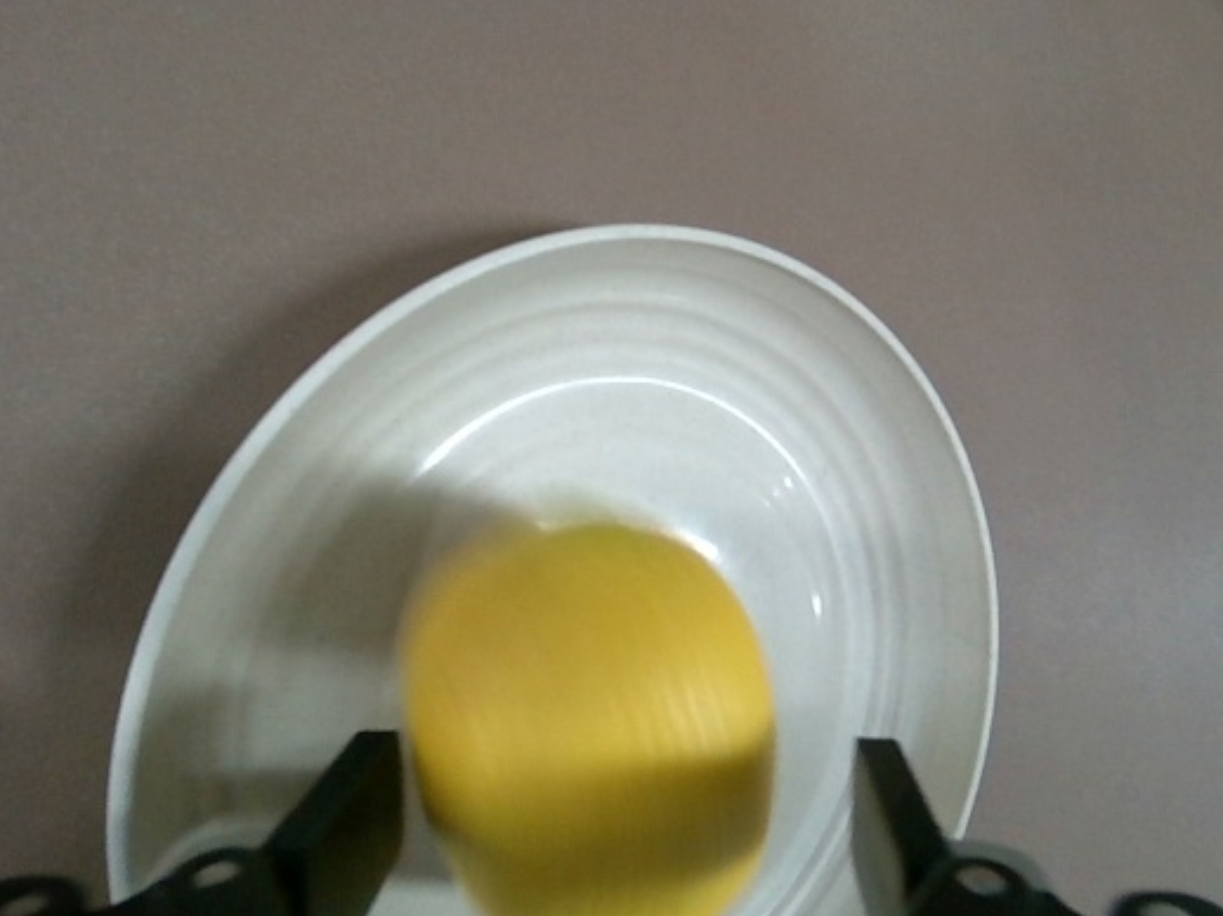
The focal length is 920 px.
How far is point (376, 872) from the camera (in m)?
0.142
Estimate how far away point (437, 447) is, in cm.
17.0
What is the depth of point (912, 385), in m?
0.214
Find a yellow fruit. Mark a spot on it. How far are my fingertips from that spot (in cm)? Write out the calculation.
Where the fingertips would meet: at (627, 795), depth ~ 16.4 cm
Yellow fruit: at (591, 723), depth ~ 13.0 cm
Forward = object depth - fingertip depth = 13.0 - 16.4 = -3.4 cm
Right of the fingertips ~ -0.3 cm
Down from the fingertips ~ -2.3 cm
Distance = sqrt(forward**2 + right**2 + down**2) = sqrt((-3.4)**2 + (-0.3)**2 + (-2.3)**2) = 4.1 cm
